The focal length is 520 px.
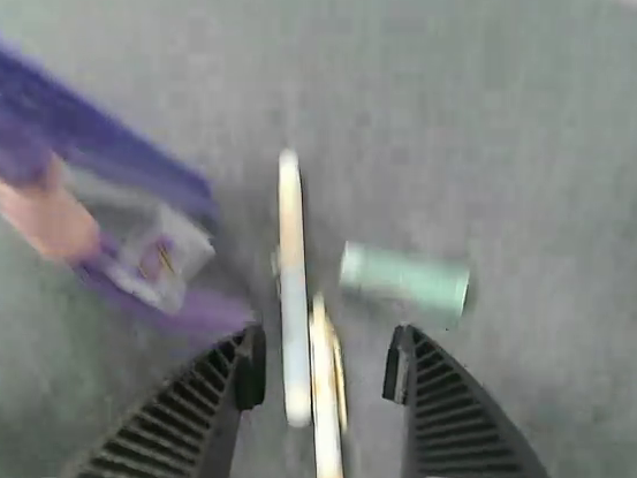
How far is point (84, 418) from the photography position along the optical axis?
0.752 feet

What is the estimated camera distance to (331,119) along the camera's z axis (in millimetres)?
314

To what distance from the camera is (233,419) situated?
108 millimetres

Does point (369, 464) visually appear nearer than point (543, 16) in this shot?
Yes

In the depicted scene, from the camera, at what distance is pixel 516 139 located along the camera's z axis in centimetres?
30.7

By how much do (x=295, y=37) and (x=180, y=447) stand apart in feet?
1.026

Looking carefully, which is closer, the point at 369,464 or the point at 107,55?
the point at 369,464

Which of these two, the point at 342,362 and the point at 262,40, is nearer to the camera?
the point at 342,362

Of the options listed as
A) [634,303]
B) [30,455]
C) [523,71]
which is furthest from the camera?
[523,71]

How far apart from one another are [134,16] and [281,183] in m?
0.180

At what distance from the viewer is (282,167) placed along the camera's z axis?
0.288 m

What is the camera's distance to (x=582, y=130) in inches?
12.24

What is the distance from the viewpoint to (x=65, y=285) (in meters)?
0.259

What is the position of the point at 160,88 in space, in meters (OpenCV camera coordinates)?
(-0.099, -0.095, 0.325)

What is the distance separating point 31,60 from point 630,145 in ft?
1.227

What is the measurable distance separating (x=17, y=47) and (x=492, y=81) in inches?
12.20

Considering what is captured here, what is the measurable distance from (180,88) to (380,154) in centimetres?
13.3

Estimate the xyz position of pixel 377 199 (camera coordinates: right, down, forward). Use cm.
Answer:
(3.2, -2.2, 28.6)

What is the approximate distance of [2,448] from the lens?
223mm

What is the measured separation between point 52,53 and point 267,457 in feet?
0.948

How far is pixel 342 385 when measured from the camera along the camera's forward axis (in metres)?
0.234

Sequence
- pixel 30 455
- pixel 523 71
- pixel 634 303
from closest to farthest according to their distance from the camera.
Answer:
pixel 30 455 < pixel 634 303 < pixel 523 71

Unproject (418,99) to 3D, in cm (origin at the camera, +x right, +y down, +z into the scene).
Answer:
(6.2, -8.6, 32.2)
